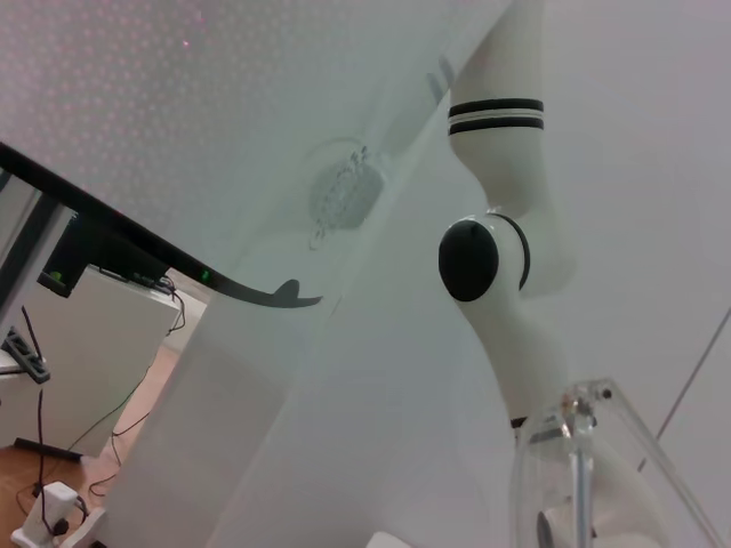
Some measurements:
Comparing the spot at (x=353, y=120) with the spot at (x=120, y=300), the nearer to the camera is the spot at (x=353, y=120).
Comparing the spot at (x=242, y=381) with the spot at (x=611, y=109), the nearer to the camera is the spot at (x=611, y=109).
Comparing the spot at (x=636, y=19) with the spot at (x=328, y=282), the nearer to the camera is the spot at (x=328, y=282).
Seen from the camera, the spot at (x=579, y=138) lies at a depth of 77.8 cm.
